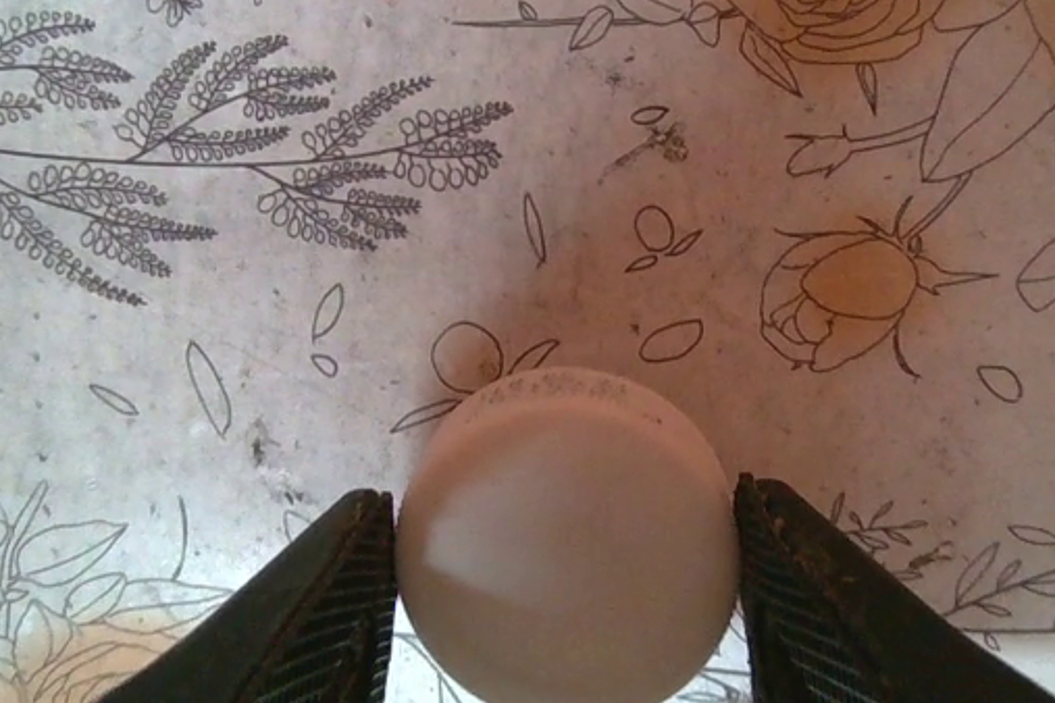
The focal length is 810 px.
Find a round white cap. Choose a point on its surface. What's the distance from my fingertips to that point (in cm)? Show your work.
Where the fingertips would meet: at (567, 524), depth ≈ 9.6 cm
Round white cap: at (569, 548), depth ≈ 8.7 cm
Ahead = object depth - fingertip depth = 8.7 - 9.6 = -0.9 cm
Right of the fingertips ≈ 0.0 cm
Down from the fingertips ≈ 0.0 cm
Total distance = √(ahead² + right² + down²) = √((-0.9)² + 0.0² + 0.0²) = 0.9 cm
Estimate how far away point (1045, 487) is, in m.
0.10
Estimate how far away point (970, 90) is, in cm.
9.3
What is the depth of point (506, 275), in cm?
10.0
